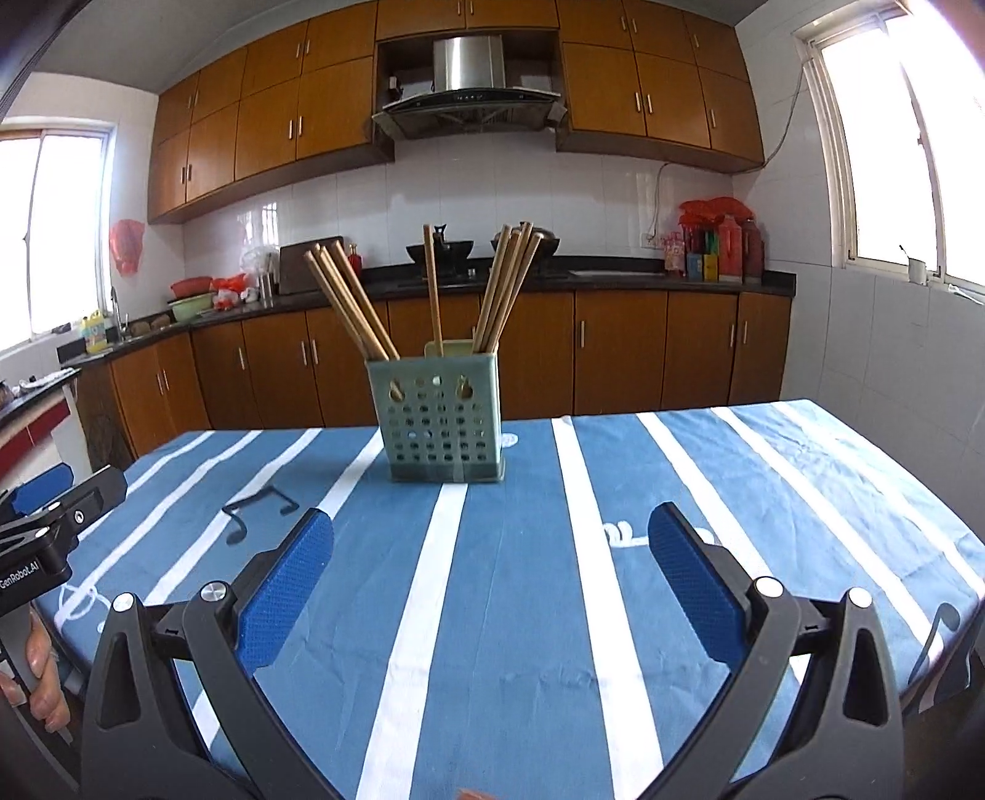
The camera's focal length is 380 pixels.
In reality, the perforated holder at pixel (439,418) is 13 cm wide.
The 3D distance between the perforated holder at pixel (439,418) and the striped cloth at pixel (497,640) comes to 23 cm.
Out of the perforated holder at pixel (439,418) and the striped cloth at pixel (497,640), closest to the camera is the striped cloth.
